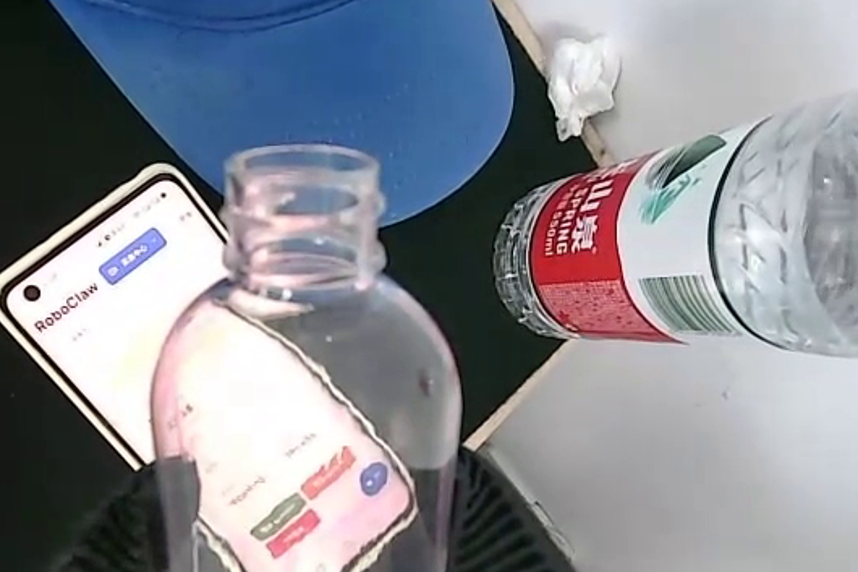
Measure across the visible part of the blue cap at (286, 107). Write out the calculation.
Real span ≈ 13.1 cm
Edges: (136, 107), (510, 107)
Apparent span = 510 − 136 = 374 px
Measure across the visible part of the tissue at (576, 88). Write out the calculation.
Real span ≈ 2.4 cm
Edges: (550, 90), (613, 87)
Apparent span = √((613 − 550)² + (90 − 87)²) = 63 px
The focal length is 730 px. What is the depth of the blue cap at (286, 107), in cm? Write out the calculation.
Distance = focal length × real span ÷ apparent span = 730 × 13.1 ÷ 374 = 25.6 cm
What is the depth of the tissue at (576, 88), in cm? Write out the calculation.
Distance = focal length × real span ÷ apparent span = 730 × 2.4 ÷ 63 = 27.8 cm
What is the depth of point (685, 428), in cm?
36.3
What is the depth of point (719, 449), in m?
0.36
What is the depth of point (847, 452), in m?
0.33
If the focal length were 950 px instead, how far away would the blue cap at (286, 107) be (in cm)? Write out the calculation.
Distance = focal length × real span ÷ apparent span = 950 × 13.1 ÷ 374 = 33.3 cm
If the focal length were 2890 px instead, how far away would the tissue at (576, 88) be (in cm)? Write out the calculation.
Distance = focal length × real span ÷ apparent span = 2890 × 2.4 ÷ 63 = 110.1 cm
